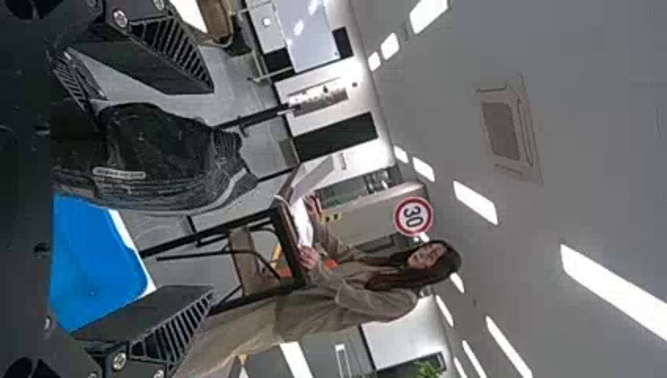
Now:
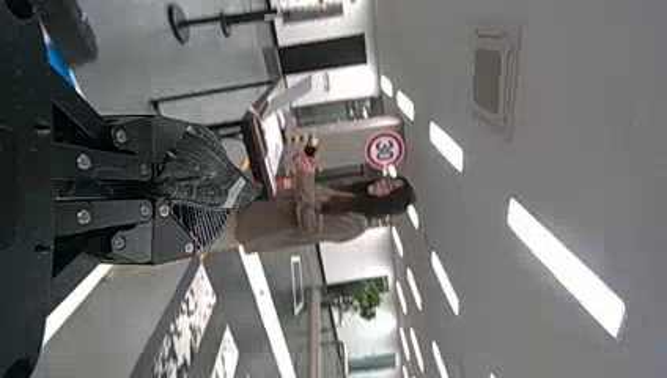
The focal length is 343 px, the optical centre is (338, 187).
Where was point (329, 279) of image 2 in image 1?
[379, 364]
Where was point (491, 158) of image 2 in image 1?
[526, 205]
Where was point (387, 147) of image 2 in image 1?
[415, 212]
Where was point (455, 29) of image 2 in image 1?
[457, 91]
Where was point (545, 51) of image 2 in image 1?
[552, 93]
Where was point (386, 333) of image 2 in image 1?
out of view
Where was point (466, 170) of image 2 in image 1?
[502, 222]
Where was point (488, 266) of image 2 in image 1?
[555, 325]
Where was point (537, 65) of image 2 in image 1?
[548, 107]
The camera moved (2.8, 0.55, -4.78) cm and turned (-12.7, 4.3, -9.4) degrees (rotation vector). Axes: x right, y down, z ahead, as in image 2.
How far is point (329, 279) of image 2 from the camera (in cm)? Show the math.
Match in image 1: (379, 364)
Lens distortion: small
Corrected for the turn = (379, 364) rotated by (12.7, -4.3, 9.4) degrees = (330, 278)
Parallax in x = 330 − 329 = 1 px, too small to triangulate
Depth ≈ 1076.4 cm
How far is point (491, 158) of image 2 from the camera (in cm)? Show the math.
Match in image 1: (526, 205)
Lens distortion: small
Corrected for the turn = (526, 205) rotated by (12.7, -4.3, 9.4) degrees = (495, 157)
Parallax in x = 495 − 491 = 4 px, too small to triangulate
Depth ≈ 370.7 cm
